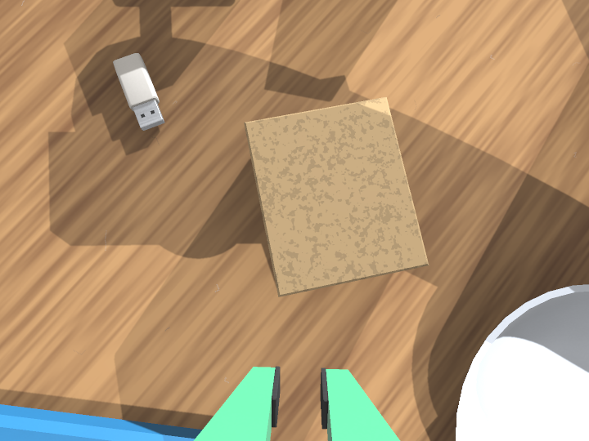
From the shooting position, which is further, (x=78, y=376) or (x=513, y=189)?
(x=513, y=189)

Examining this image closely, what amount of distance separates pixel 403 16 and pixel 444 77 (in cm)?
4.2

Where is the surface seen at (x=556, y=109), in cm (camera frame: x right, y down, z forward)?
(14.5, -6.1, 22.4)

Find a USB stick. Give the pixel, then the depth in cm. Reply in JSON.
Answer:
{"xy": [139, 90], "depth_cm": 20.8}

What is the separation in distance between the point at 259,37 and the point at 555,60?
0.549 feet

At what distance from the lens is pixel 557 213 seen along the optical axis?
21.5cm

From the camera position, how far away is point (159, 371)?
0.642 ft

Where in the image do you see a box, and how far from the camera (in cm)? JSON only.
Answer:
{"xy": [334, 196], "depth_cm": 16.4}

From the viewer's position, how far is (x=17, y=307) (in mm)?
197

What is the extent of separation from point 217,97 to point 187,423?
0.542 ft

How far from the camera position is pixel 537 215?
21.5 cm

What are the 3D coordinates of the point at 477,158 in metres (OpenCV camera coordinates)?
(0.099, -0.034, 0.218)

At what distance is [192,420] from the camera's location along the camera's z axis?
0.193m

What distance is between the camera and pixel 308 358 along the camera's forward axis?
19.9 centimetres

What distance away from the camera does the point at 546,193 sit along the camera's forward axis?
217 mm

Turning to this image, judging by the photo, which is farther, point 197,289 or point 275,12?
point 275,12

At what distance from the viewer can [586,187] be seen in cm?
21.8

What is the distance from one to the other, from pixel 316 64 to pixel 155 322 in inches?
6.29

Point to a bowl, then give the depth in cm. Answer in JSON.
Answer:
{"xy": [532, 374], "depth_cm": 19.9}
